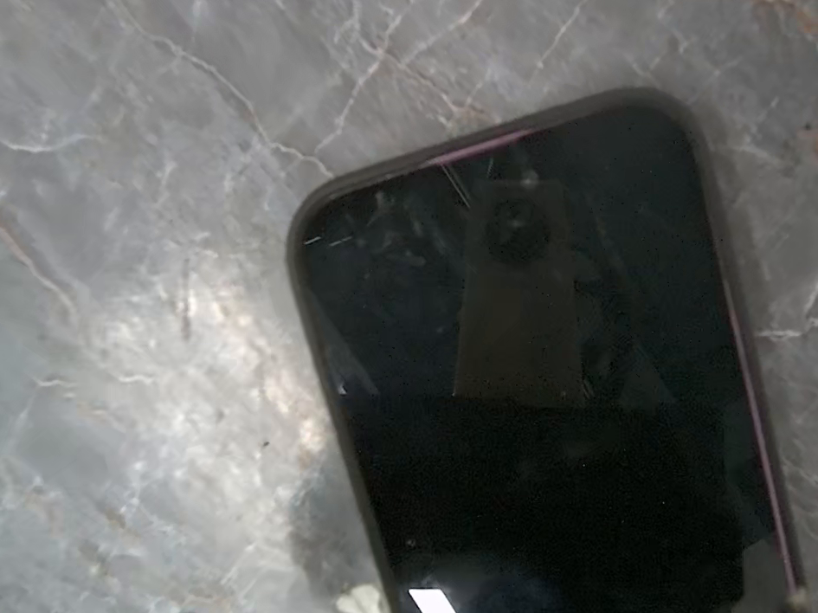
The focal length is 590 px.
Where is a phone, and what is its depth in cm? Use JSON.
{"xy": [513, 274], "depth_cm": 10.7}
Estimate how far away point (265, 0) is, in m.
0.11
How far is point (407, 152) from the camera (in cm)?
11.0
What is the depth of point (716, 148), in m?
0.11
